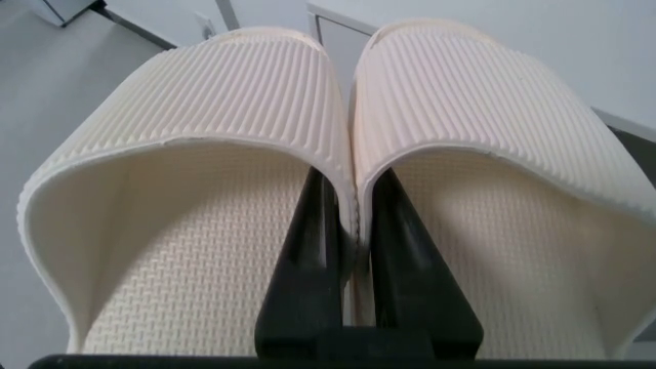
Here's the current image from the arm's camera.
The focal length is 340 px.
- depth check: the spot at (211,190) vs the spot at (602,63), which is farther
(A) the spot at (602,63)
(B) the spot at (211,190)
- (A)
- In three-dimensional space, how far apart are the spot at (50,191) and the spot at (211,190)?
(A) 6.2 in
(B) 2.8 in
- (B)
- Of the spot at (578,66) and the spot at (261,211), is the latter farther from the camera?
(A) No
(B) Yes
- (A)
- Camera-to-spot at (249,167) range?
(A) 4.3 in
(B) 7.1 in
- (B)
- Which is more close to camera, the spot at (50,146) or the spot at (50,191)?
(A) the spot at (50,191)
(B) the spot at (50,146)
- (A)
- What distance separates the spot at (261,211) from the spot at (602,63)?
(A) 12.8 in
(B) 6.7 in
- (A)
